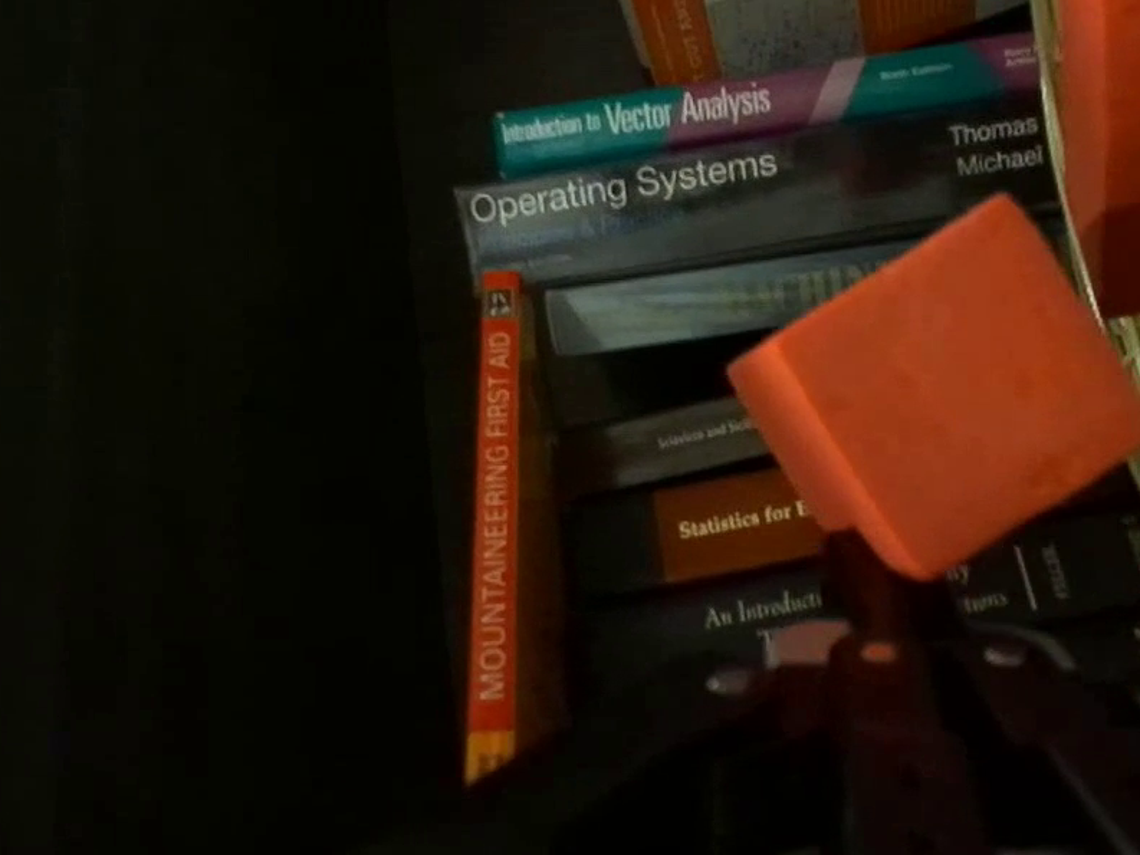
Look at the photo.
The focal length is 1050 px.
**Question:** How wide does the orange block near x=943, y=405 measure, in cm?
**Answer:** 4.8

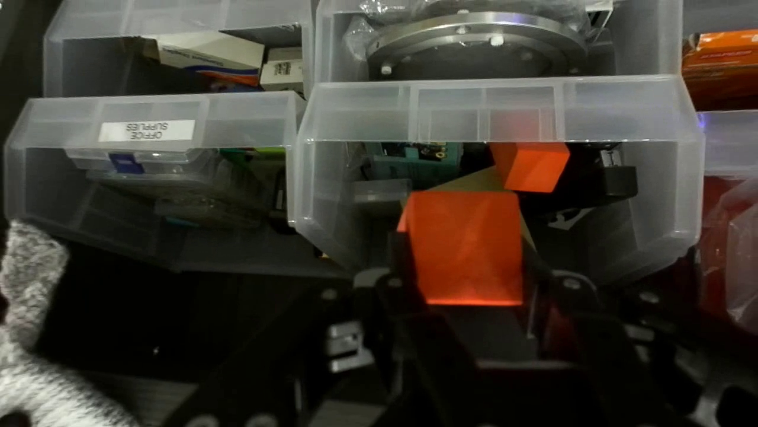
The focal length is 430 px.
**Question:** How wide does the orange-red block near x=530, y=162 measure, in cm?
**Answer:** 4.7

